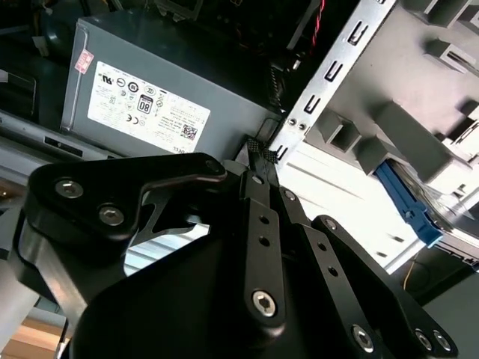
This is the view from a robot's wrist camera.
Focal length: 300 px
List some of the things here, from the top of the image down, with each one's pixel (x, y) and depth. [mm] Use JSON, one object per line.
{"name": "grey power supply unit", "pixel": [141, 83], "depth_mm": 192}
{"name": "blue plastic latch", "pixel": [413, 212], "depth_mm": 275}

